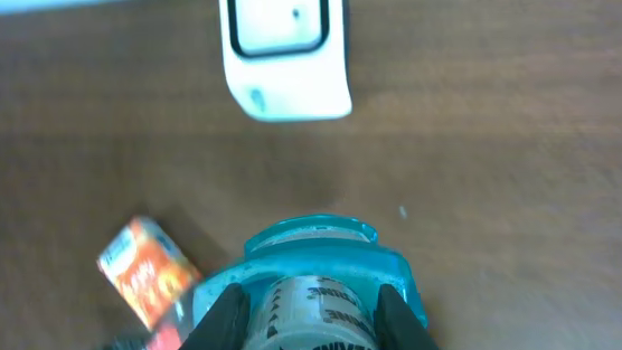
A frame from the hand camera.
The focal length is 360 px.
which of the surface at <50, 215> and the surface at <399, 2> does the camera see from farther away
Tell me briefly. the surface at <50, 215>
Depth estimate for the surface at <167, 211>, please. Tell me briefly. 328 mm.
Which of the surface at <547, 58> and the surface at <60, 312> is at the greater distance from the camera? Tell me briefly. The surface at <60, 312>, I'd say.
Using depth, how far is the surface at <167, 211> from the surface at <547, 58>? Tell me briefly. About 335 mm.
the depth at the surface at <565, 0>? Answer in a sentence. It's roughly 273 mm from the lens.
depth from camera for the surface at <420, 85>
Answer in a sentence. I'd estimate 289 mm.
